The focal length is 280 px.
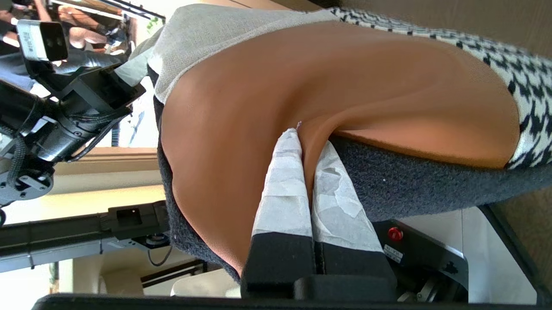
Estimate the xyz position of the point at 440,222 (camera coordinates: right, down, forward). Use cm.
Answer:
(25.8, 10.5, 43.6)

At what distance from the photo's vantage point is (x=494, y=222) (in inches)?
15.04

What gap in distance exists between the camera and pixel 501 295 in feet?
1.24

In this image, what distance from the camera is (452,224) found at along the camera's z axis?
1.385 ft

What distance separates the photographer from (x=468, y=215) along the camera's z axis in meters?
0.40

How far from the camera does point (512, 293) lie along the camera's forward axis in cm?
37.0

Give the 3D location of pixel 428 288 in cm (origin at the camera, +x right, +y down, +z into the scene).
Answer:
(25.5, 22.4, 46.5)

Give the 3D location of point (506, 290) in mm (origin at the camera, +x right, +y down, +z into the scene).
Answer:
(313, 184, 375)

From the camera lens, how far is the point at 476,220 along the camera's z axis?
15.46 inches

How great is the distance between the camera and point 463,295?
0.42m

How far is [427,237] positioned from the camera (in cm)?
45.3

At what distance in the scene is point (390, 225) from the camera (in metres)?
0.51
